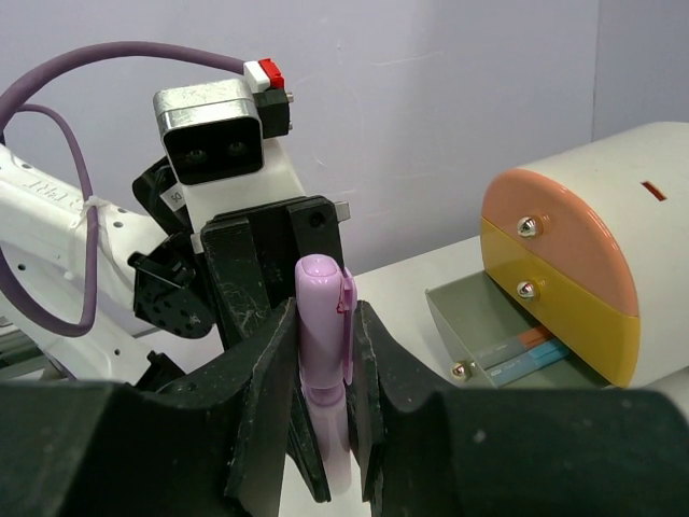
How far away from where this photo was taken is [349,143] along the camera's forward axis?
706mm

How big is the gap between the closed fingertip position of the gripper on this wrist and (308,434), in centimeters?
5.0

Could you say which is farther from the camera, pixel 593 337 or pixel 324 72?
pixel 324 72

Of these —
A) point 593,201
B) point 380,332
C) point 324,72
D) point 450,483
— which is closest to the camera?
point 450,483

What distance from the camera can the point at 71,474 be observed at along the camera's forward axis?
30 millimetres

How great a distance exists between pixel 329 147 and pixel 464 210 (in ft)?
0.951

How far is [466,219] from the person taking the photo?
81.8cm

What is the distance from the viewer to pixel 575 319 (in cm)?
38.3

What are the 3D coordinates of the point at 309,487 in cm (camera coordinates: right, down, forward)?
(-1.4, 8.5, 16.1)

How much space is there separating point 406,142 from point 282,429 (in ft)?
2.243

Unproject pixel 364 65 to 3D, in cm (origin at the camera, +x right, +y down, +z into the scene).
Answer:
(3.0, -31.0, 65.0)

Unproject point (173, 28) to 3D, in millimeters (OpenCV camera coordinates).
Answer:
(-237, -328, 579)

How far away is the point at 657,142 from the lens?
14.72 inches

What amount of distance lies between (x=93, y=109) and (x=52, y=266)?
304 mm

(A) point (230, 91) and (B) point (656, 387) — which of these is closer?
(A) point (230, 91)

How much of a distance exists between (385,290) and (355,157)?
231 millimetres

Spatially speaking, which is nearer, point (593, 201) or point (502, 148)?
point (593, 201)

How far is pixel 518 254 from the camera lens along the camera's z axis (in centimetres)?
44.3

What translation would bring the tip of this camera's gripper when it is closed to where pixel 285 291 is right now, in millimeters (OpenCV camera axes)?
(-23, -3, 63)

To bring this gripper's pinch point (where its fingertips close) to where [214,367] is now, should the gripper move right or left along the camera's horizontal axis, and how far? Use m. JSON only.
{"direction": "left", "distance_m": 0.021}

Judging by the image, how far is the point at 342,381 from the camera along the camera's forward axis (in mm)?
150

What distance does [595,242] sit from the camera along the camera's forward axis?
327mm

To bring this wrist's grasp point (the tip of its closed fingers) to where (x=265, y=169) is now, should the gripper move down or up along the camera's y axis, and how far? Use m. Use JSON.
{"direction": "up", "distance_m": 0.064}

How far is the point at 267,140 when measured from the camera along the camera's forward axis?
0.686 feet

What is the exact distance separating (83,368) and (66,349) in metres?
0.027

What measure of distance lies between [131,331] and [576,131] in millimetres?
911

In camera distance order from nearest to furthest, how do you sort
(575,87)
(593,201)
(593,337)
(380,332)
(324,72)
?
(380,332), (593,201), (593,337), (324,72), (575,87)
